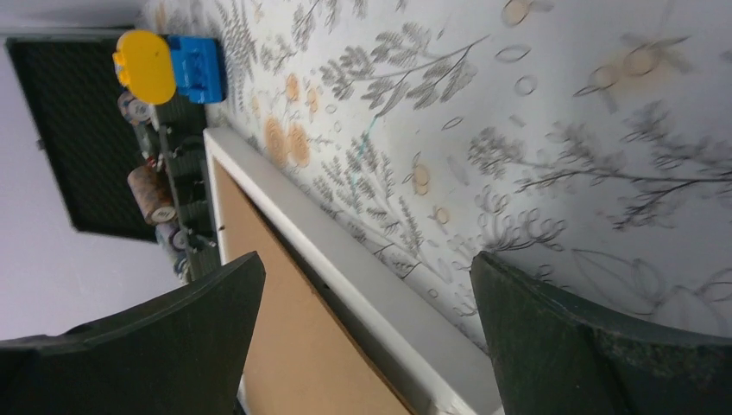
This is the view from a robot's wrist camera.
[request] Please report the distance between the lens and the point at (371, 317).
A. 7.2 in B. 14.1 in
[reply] A.
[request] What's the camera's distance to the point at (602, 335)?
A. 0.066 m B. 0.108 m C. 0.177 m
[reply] A.
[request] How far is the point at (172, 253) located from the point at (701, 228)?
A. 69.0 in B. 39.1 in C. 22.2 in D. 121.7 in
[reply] C.
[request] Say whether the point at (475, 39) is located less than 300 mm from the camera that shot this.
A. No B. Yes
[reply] B.
